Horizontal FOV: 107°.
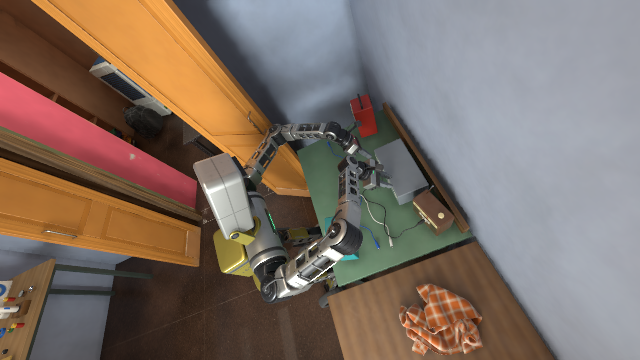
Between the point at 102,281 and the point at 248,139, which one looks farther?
the point at 102,281

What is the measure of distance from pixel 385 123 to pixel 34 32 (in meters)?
4.518

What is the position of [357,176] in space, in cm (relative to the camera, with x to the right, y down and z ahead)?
(12.8, -1.2, 81.9)

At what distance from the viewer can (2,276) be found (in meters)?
1.854

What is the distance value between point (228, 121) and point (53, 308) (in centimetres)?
239.1

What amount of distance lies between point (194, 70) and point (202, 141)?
91.26 inches

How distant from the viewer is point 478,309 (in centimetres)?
81.0

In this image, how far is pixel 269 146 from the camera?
1.088 m

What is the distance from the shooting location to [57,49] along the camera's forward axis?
3164 millimetres

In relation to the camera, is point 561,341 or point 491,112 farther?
point 561,341

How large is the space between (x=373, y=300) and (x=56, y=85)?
4320 millimetres

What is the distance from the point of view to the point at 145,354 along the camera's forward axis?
6.695 ft

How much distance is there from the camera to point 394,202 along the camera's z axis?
106.6 cm

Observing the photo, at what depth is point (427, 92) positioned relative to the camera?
76.2 cm

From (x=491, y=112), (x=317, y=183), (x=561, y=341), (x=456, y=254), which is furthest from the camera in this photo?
(x=317, y=183)

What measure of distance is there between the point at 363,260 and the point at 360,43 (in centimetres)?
112.1

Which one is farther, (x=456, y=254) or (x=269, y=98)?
(x=269, y=98)

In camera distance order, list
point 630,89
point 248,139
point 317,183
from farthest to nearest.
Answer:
1. point 248,139
2. point 317,183
3. point 630,89

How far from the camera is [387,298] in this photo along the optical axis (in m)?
0.915

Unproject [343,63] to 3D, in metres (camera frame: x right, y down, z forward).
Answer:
(0.140, -0.692, 1.425)

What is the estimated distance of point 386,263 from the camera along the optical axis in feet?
3.180

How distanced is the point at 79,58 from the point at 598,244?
5107 millimetres

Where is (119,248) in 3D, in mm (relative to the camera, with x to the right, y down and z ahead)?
(-1376, 470, 1646)
